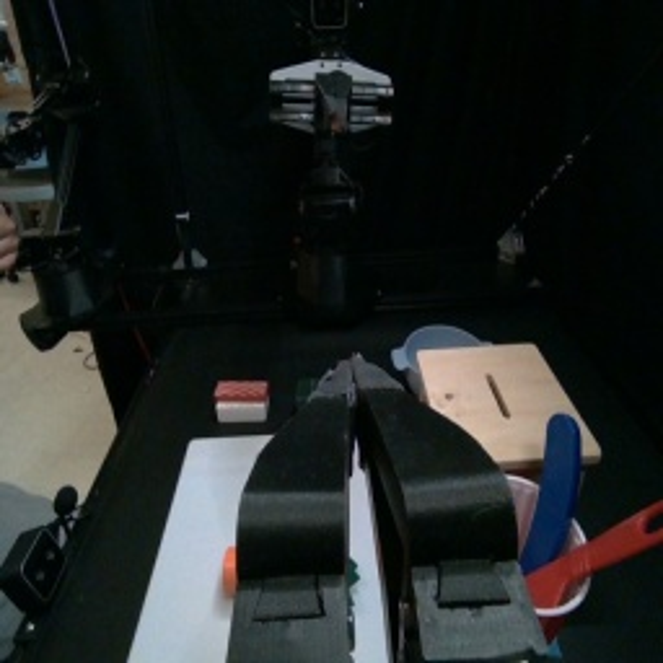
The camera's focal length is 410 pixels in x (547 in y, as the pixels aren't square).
the surface at (415, 73) z-depth - 79.8cm
depth reading for the surface at (60, 635) - 35.7cm
the surface at (179, 66) depth (from camera) - 76.8cm
line length the surface at (604, 581) to the surface at (436, 22) - 72.7cm
excess range of the surface at (436, 22) relative to the surface at (123, 498) - 29.5cm
distant one of the surface at (604, 581), the surface at (428, 112) - The surface at (428, 112)
the surface at (428, 112) to the surface at (60, 635) straight line - 82.5cm
